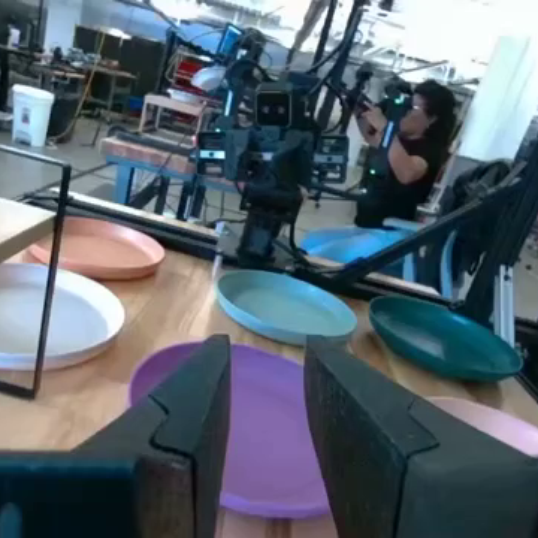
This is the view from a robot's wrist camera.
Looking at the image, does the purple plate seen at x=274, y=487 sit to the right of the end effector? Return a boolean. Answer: True
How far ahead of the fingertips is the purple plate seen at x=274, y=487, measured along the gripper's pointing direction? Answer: 167 mm.
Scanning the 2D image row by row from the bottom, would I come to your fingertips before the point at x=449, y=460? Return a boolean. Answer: False.
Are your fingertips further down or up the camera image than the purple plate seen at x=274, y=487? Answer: Up.
